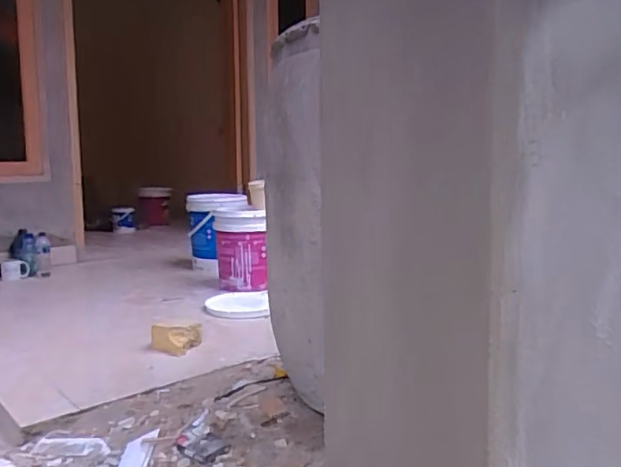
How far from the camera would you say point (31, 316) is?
1983mm

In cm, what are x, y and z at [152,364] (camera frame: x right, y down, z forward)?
(-40.8, 33.9, 141.4)

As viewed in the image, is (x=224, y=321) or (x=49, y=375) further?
(x=224, y=321)

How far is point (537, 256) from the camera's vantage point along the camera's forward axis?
24.4 centimetres

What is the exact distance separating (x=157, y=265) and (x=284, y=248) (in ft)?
5.956

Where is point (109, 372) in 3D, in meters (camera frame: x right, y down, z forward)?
(-0.504, 0.348, 1.372)

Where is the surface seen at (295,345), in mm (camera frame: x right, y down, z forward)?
(-29, 213, 1047)

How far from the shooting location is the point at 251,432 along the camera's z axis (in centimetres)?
106.1

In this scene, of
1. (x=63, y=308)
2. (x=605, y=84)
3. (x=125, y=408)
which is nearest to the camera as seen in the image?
(x=605, y=84)

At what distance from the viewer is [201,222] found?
2.453m

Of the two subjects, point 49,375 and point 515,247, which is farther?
point 49,375

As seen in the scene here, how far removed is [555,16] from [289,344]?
0.894 meters

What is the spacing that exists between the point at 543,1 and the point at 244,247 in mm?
1922

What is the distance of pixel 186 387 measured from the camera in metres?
1.294

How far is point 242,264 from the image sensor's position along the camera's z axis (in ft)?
6.969

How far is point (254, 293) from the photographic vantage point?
2.053 metres

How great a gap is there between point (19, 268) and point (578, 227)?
254.1cm

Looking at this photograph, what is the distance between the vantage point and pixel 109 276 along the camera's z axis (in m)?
2.474

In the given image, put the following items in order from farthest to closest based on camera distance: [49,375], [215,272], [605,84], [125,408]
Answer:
[215,272] > [49,375] > [125,408] > [605,84]

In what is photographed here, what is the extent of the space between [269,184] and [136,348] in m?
0.794

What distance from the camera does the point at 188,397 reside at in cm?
125.5

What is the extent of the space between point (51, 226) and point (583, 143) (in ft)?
9.092

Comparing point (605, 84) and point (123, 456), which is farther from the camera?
point (123, 456)
